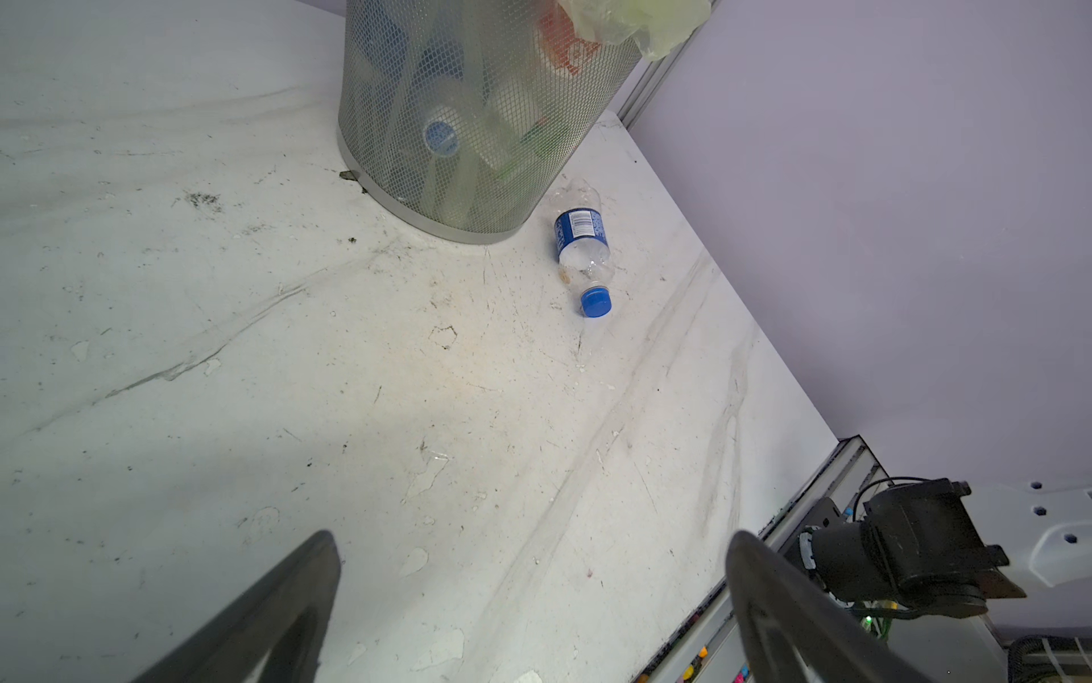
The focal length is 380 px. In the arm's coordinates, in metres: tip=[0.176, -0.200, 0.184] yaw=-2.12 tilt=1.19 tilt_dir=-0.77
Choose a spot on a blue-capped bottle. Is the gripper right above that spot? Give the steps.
Blue-capped bottle: at (578, 226)
Spot straight below the gripper: (383, 616)
Error right in the picture: about 0.121 m
Error up in the picture: about 0.331 m
Picture right, in the arm's axes = (cos(yaw), sin(yaw)) = (cos(-2.12), sin(-2.12)) = (-0.522, -0.853)
Picture up, in the arm's axes = (-sin(yaw), cos(yaw)) = (0.853, -0.522)
Move = error right * picture right + error up * picture up = 0.121 * (-0.522, -0.853) + 0.331 * (0.853, -0.522) = (0.219, -0.276) m
Target = tip + move = (0.176, -0.200) + (0.219, -0.276) = (0.395, -0.476) m
Length of the move = sqrt(0.219^2 + (-0.276)^2) = 0.352 m
Lined up (within 0.02 m)? 0.352 >= 0.02, so no
